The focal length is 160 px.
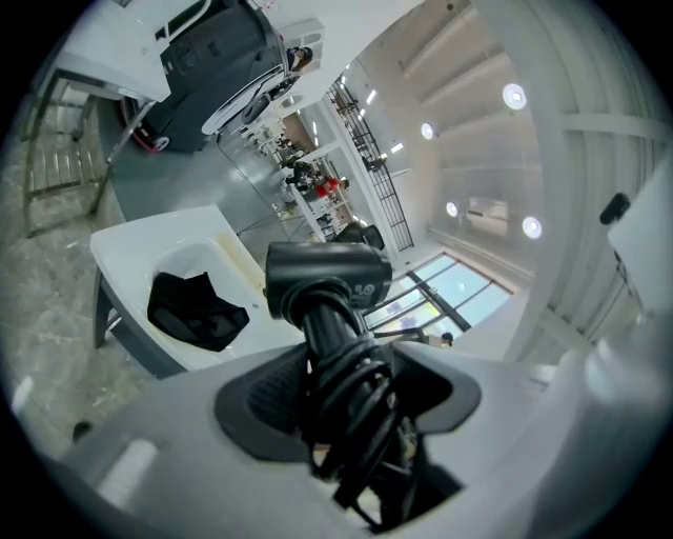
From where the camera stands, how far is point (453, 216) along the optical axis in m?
5.28

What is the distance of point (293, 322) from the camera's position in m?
0.12

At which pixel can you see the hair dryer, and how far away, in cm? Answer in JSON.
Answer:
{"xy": [327, 279], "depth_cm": 13.1}

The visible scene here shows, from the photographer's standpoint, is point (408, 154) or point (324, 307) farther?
point (408, 154)

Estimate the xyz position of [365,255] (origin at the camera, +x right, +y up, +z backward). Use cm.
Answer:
(2.0, 1.2, -14.7)

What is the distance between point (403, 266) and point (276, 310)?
21.423ft

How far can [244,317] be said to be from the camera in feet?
1.06

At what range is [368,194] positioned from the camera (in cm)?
536.8

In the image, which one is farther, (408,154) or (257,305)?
(408,154)

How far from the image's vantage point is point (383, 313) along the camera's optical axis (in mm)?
5198

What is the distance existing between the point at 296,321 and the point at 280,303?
0.067 feet

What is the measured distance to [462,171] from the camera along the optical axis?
4.18 m

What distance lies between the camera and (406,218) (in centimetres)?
616.5

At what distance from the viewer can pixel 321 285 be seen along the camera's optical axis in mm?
128

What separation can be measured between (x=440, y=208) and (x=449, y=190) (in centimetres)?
92.6

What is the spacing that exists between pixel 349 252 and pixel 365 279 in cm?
2.9

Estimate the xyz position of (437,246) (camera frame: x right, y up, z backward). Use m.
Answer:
(3.871, 0.864, -5.971)
